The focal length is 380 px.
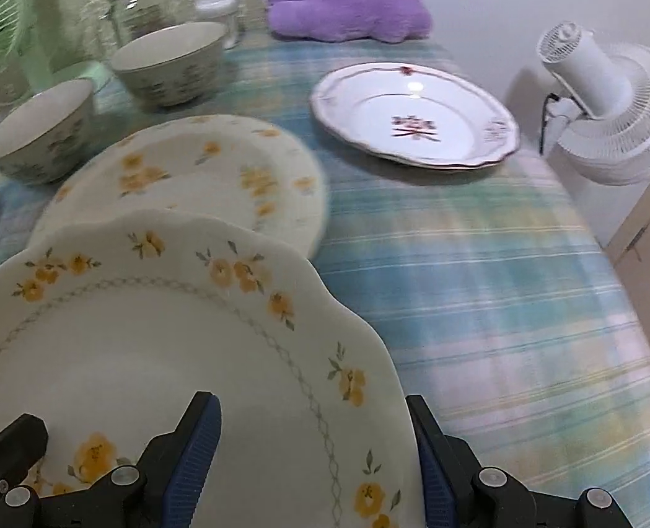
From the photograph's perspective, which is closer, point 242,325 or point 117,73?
point 242,325

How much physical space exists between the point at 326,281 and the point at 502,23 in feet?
2.040

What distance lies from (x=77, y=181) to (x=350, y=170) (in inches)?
8.20

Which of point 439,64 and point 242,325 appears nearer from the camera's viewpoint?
point 242,325

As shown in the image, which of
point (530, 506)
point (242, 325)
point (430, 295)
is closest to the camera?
point (530, 506)

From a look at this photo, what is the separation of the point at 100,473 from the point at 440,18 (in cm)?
69.7

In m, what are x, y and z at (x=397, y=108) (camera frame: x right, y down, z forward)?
(0.068, -0.146, 0.332)

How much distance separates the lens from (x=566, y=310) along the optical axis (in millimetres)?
211

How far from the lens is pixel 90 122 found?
271mm

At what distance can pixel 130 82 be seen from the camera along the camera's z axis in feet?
0.964

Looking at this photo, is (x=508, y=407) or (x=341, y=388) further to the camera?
(x=508, y=407)

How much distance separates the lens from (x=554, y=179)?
292 mm

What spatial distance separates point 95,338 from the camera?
5.20 inches

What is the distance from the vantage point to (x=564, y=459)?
0.155 metres

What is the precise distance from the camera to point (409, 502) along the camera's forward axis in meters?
0.078

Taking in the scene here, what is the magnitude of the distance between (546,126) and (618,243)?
763mm

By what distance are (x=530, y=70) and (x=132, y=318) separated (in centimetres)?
78.6

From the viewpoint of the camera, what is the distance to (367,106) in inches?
12.97

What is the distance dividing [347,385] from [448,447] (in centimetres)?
3.3

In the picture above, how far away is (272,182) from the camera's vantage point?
0.238 metres

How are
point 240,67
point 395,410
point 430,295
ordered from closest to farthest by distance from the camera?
point 395,410 < point 430,295 < point 240,67

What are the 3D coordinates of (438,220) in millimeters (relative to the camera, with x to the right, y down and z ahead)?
(77, -31, 253)

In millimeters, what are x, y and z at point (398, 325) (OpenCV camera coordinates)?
(41, 33, 205)
